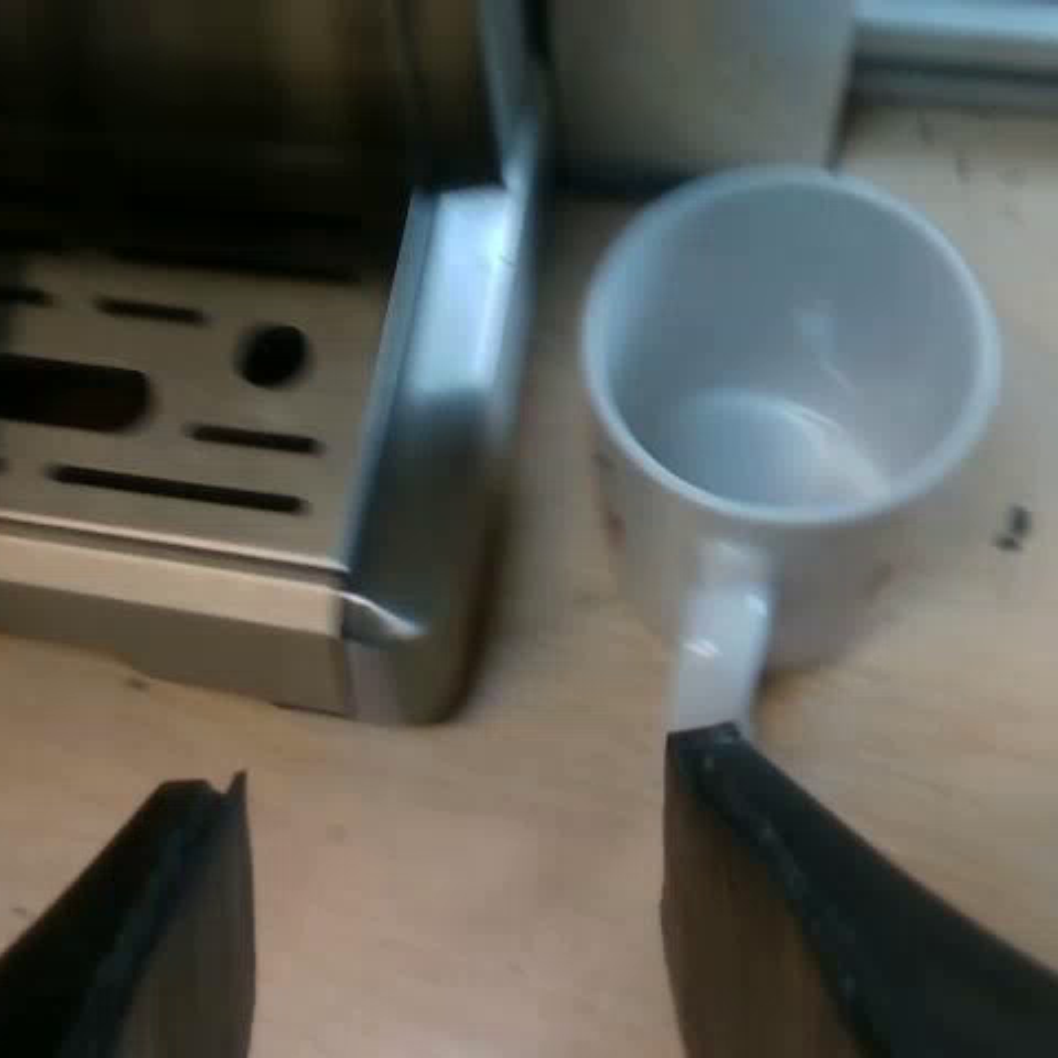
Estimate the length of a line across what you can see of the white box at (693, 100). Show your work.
Real size ≈ 7.7 cm
Opposite edges: (554, 100), (843, 100)
Size in the image = 843 - 554 = 289 px
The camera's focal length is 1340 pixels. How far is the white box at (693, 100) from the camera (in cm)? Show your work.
Distance from the camera = focal length × real size / size in the image = 1340 × 7.7 / 289 = 35.7 cm
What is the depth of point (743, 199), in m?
0.292
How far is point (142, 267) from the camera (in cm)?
35.1
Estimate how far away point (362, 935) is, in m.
0.337
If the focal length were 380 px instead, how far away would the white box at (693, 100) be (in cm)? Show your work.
Distance from the camera = focal length × real size / size in the image = 380 × 7.7 / 289 = 10.1 cm
